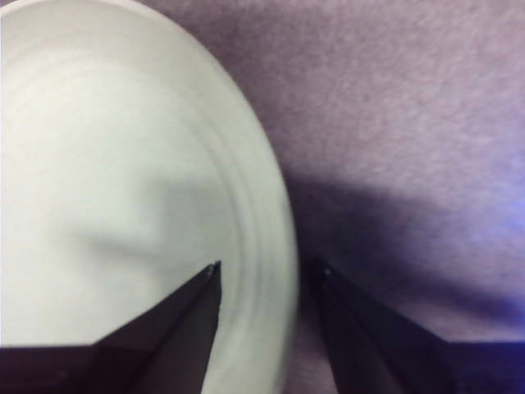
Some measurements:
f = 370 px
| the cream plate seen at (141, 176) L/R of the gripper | left |
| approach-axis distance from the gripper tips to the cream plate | 1 inch |
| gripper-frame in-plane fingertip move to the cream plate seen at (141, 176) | left by 4.9 cm; up by 2.9 cm |
